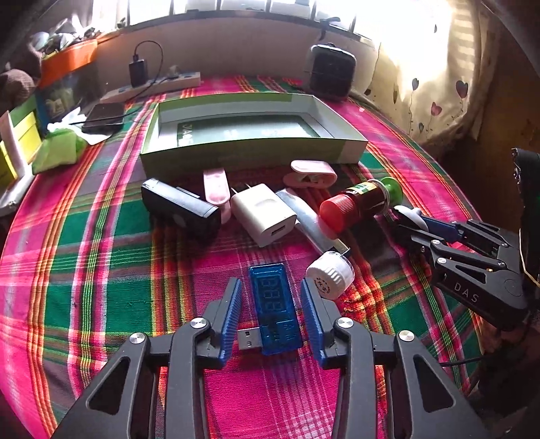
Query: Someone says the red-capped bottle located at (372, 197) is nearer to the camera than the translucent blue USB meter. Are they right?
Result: no
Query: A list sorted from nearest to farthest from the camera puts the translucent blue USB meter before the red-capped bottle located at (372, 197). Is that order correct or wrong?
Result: correct
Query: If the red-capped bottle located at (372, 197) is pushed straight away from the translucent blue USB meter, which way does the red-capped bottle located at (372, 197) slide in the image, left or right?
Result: right
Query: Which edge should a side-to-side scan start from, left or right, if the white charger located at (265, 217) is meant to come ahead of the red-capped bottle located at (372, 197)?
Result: left
